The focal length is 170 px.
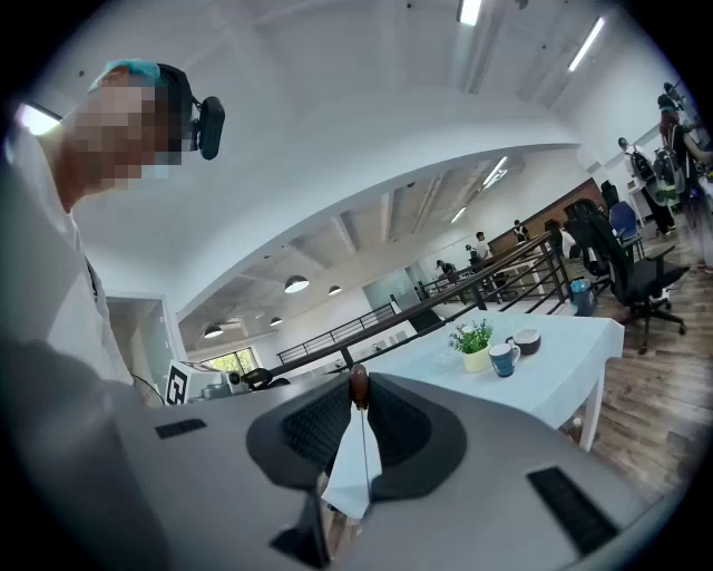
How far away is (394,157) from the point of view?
1472 mm

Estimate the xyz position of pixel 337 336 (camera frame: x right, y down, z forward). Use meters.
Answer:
(-0.865, 1.918, 6.436)

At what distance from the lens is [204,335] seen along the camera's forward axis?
320.8cm

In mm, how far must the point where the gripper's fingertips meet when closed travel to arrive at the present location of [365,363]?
1265

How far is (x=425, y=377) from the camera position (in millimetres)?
688

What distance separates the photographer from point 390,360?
108.8 cm

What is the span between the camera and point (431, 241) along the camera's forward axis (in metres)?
5.84

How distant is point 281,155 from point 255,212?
2.568 feet

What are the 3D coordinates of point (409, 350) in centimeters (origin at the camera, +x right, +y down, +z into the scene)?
(35.3, 44.3, 111.3)

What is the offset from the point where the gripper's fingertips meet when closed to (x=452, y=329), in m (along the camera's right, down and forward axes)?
(0.668, 0.243, 0.972)

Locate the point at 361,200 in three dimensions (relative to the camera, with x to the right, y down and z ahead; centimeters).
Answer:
(2.5, -89.1, 160.3)

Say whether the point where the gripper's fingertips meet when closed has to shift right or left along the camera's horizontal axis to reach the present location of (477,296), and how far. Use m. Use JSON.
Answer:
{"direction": "right", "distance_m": 1.058}

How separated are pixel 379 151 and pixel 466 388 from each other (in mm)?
2075

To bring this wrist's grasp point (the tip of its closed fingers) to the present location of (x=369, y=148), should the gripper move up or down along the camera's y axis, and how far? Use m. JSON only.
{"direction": "up", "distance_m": 1.543}

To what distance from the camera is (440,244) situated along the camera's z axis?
5.79m

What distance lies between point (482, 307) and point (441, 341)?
0.67 metres

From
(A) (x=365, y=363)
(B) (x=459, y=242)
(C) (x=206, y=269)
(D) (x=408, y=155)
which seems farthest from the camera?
(B) (x=459, y=242)

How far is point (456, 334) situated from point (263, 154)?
2657 mm

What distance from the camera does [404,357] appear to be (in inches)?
40.84

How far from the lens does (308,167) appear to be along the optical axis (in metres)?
1.56

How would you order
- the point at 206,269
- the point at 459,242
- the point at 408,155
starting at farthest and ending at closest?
the point at 459,242 > the point at 206,269 > the point at 408,155

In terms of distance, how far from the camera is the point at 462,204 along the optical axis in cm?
530.7

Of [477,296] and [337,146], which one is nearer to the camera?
[477,296]

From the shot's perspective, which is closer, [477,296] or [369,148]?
[477,296]

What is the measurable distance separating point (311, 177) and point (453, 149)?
5.259ft

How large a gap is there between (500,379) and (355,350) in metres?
6.50

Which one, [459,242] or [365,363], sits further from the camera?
[459,242]
